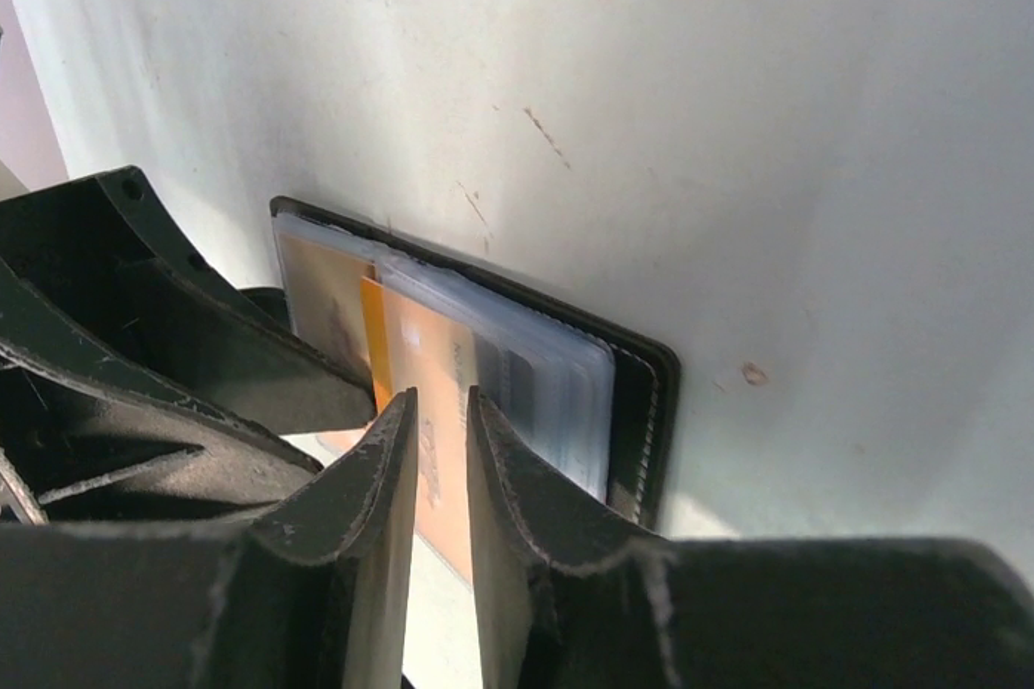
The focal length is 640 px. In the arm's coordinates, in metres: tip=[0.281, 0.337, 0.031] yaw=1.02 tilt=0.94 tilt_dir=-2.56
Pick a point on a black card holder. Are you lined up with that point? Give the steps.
Black card holder: at (645, 362)
Going straight down, the gripper lands at: (506, 374)
Error right in the image: about 0.040 m
Error up in the image: about 0.027 m
Image right, in the arm's axes = (cos(yaw), sin(yaw)) = (cos(1.02), sin(1.02)) = (0.523, 0.852)
Image up, in the arm's axes = (-sin(yaw), cos(yaw)) = (-0.852, 0.523)
Move = error right * image right + error up * image up = 0.040 * (0.523, 0.852) + 0.027 * (-0.852, 0.523) = (-0.002, 0.048) m
New position = tip + move = (0.281, 0.337) + (-0.002, 0.048) = (0.279, 0.385) m
Distance to move = sqrt((-0.002)^2 + 0.048^2) = 0.048 m
Lined up (within 0.02 m)? 0.048 >= 0.02, so no
